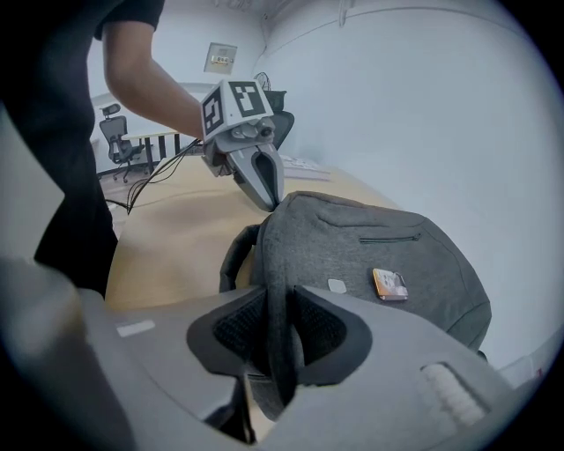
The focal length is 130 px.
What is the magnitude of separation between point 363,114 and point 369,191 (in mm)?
518

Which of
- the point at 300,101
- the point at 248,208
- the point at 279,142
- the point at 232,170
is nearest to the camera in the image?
the point at 232,170

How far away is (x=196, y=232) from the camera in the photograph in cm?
17.9

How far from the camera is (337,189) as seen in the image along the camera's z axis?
1.506 ft

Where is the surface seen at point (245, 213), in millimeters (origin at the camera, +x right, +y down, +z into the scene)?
(-66, -14, 235)

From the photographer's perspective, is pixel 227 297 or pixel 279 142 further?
pixel 279 142

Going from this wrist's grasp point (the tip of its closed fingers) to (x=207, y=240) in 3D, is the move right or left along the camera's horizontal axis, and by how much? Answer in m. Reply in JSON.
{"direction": "left", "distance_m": 0.098}

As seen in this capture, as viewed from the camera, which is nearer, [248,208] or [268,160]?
[268,160]

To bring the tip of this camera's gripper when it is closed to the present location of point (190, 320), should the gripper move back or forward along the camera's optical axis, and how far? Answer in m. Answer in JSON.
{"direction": "back", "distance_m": 0.058}

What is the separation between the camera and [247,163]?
0.588 feet

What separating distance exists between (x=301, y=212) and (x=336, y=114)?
3.433ft

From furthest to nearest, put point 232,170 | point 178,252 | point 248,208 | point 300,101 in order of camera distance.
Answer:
point 300,101 → point 248,208 → point 232,170 → point 178,252

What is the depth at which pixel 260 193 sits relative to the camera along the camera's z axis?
18.8cm

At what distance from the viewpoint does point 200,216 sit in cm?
20.6

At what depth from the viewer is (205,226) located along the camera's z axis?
0.628 ft

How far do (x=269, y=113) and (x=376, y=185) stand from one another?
778mm

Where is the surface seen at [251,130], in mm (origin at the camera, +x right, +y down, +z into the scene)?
(-43, -129, 167)

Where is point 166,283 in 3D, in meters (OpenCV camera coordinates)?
(-0.130, 0.070, 0.115)

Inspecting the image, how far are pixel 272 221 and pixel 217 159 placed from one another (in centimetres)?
13.9

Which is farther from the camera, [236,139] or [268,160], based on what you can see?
[268,160]

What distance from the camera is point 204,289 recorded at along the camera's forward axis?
0.408 feet

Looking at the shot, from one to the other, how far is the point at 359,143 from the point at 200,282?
995 millimetres

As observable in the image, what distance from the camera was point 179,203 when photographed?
8.58 inches

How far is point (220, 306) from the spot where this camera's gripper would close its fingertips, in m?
0.049

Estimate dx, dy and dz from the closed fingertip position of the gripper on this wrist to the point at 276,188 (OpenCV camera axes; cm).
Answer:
(-0.2, -10.5, 10.4)

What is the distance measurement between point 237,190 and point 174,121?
187mm

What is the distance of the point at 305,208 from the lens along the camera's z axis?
17.5cm
